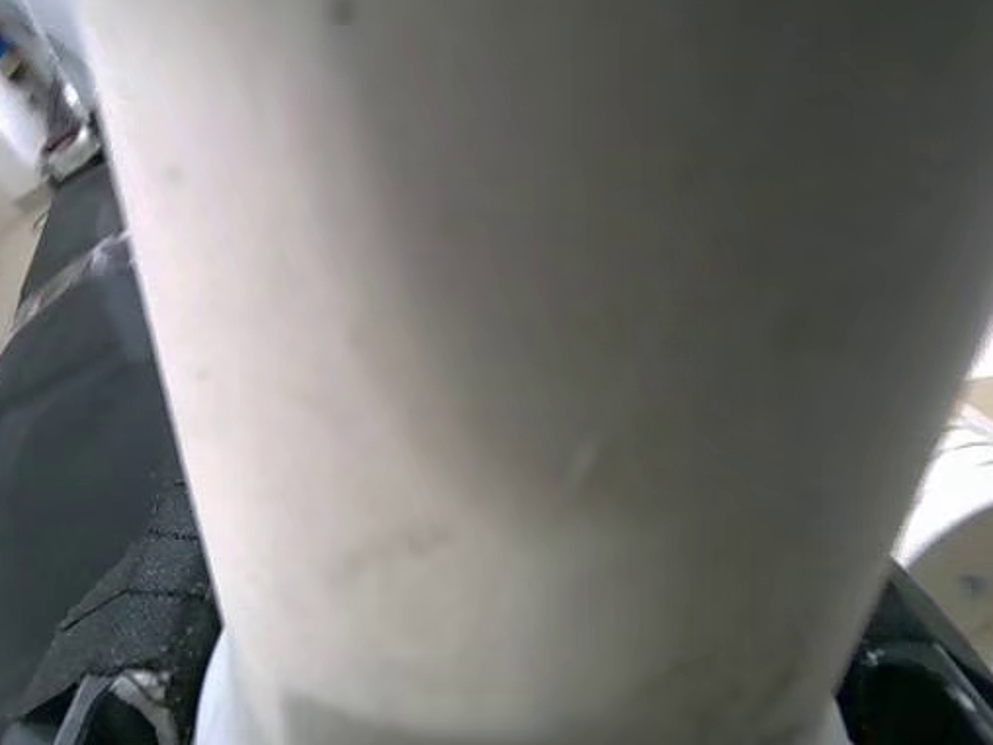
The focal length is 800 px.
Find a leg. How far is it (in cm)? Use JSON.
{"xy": [528, 349], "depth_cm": 4.4}
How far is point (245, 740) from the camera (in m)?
0.062
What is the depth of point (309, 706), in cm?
6.1
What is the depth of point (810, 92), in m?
0.039
